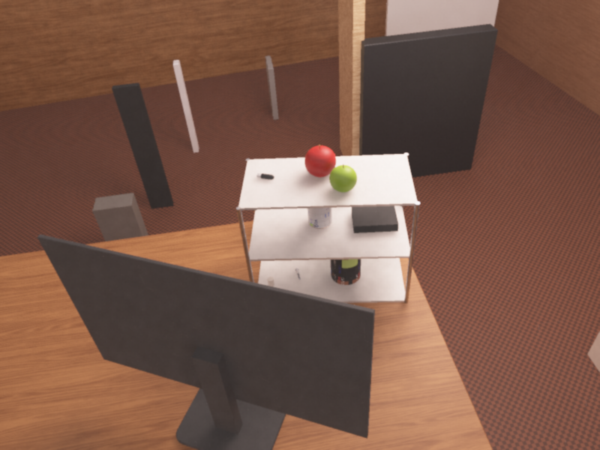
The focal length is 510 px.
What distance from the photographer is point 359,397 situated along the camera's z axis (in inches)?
35.30

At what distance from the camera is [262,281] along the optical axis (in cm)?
146.1

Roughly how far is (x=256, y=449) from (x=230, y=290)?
18.22 inches

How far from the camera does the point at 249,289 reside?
2.622 feet

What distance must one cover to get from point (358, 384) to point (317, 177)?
1.804ft

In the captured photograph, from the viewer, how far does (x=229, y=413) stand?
3.476 feet

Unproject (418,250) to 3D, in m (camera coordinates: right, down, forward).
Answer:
(0.664, 0.145, 2.834)

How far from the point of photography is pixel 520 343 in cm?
234.1

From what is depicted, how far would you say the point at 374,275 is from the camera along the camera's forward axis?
1.45 m

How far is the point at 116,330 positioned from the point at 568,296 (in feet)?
7.45

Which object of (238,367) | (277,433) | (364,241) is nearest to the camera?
(238,367)

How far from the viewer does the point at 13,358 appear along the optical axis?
1.32m

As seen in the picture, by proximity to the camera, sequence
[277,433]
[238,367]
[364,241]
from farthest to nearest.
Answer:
[364,241], [277,433], [238,367]

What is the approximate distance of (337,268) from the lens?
1.39 metres

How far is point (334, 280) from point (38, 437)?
32.06 inches

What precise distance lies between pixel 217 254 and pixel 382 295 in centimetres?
52.0

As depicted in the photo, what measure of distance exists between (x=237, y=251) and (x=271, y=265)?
0.13 meters

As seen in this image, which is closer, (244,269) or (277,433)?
(277,433)

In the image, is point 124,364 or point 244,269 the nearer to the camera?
point 124,364

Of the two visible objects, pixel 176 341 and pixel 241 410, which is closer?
pixel 176 341

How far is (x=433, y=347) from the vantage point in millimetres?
1265

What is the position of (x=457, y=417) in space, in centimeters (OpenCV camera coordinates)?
(34.9, 42.7, 112.5)

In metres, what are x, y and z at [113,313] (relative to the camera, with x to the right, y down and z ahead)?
(-0.368, 0.174, 1.002)
